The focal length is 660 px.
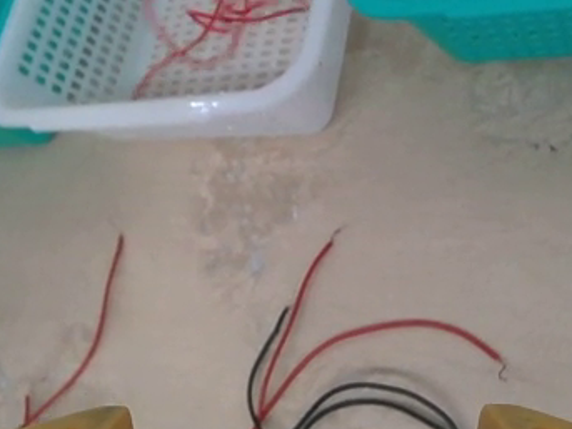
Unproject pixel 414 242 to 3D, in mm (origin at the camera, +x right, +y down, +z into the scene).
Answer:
(78, 17, 396)

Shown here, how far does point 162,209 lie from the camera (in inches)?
19.44

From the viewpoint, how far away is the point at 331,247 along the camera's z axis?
1.377 ft

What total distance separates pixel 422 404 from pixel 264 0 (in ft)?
1.080

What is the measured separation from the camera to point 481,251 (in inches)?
14.80

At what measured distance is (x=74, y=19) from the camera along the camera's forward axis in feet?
1.696

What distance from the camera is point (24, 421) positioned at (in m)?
0.479

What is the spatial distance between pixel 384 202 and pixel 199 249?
13.7cm

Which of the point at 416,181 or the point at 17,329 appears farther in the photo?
the point at 17,329

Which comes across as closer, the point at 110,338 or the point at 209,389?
the point at 209,389

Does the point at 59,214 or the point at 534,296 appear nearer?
the point at 534,296

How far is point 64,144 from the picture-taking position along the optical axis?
0.571m

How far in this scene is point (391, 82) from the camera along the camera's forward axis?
0.445 meters

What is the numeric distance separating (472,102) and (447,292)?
4.90 inches

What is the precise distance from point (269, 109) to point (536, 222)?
0.163 m

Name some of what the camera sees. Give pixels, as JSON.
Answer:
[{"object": "red cable", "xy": [384, 326]}, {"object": "looped black cable", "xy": [356, 396]}]

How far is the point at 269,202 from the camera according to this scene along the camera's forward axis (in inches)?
17.86

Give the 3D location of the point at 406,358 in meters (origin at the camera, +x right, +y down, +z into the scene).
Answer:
(0.068, 0.081, 0.373)
